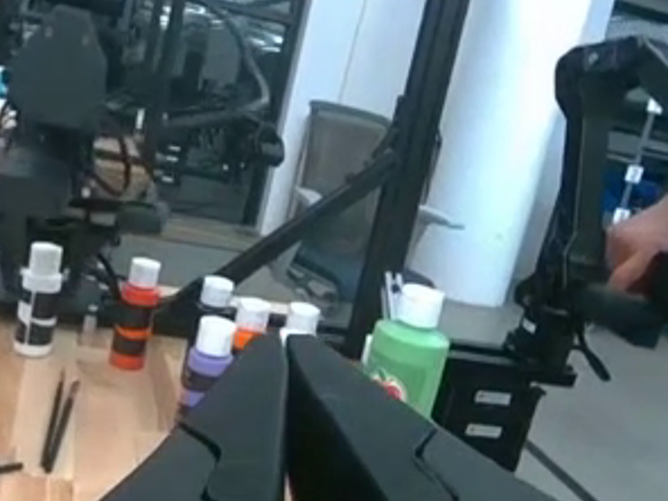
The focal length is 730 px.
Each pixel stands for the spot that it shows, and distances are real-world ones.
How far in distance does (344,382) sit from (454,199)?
4.883 metres

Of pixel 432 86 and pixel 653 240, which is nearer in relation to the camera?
pixel 432 86

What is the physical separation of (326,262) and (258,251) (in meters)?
1.998

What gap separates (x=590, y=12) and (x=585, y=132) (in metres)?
4.374

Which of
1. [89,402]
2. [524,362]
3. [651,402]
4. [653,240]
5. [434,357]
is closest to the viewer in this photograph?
[434,357]

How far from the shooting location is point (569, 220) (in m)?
0.903

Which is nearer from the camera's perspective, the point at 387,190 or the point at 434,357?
the point at 434,357

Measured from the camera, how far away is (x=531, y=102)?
15.427 ft

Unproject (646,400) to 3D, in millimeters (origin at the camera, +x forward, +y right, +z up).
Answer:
(3968, 1560, -759)

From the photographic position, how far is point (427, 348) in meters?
0.483

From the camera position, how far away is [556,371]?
3.079 ft

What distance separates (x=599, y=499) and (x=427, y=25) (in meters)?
2.346

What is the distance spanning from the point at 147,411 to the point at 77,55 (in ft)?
0.944

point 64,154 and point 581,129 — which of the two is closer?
point 64,154

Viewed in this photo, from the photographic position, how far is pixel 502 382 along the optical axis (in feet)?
2.981

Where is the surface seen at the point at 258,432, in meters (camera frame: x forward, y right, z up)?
(0.072, -0.008, -0.018)

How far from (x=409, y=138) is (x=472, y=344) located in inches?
11.69

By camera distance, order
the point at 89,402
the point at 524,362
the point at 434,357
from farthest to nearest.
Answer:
the point at 524,362 > the point at 89,402 > the point at 434,357

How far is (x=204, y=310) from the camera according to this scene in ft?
2.109

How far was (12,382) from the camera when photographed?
56.7 centimetres

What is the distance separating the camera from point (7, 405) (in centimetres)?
53.3

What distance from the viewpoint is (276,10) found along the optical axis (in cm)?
494.7

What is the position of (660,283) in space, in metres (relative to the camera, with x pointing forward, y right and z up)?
(0.848, 0.348, -0.035)
